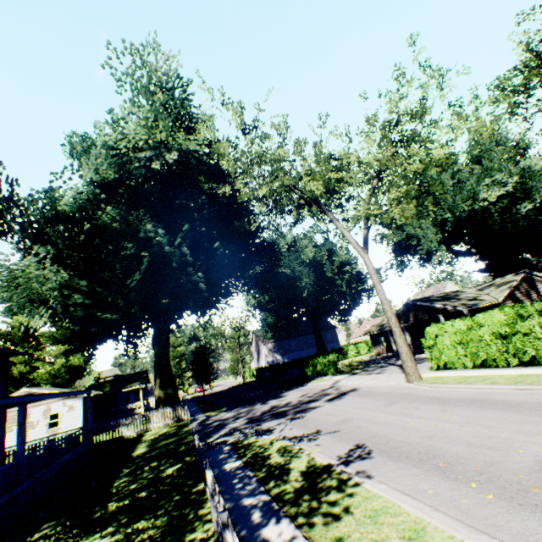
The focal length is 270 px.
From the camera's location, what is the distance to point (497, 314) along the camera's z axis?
19.8 meters

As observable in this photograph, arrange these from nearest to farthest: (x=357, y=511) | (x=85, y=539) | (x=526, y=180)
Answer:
(x=357, y=511) → (x=85, y=539) → (x=526, y=180)

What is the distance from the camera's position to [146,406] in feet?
144

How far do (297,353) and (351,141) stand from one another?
53.1m

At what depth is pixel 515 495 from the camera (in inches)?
204

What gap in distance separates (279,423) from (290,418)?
717 millimetres

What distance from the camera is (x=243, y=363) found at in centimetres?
7806

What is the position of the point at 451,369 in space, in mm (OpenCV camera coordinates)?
(12103, 6604, 18141)

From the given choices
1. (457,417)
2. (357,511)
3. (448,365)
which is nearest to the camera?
(357,511)

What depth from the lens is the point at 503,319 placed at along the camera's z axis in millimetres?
21094

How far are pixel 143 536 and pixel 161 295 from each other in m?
16.4

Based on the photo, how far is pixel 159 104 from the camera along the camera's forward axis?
2153 centimetres

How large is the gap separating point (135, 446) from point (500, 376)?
22.5m

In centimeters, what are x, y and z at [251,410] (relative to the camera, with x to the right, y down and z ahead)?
(-152, 1112, 2164)

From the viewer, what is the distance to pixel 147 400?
47.2 m

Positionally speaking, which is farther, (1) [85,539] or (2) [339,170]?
(2) [339,170]

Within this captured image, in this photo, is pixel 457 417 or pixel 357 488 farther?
pixel 457 417

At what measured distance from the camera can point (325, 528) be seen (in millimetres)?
5438

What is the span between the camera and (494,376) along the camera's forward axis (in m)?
13.5

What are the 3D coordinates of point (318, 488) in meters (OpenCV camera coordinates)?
(1.24, 5.64, 7.03)

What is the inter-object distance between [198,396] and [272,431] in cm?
4190

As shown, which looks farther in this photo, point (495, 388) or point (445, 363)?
point (445, 363)

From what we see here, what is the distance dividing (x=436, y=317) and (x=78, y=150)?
41638 mm
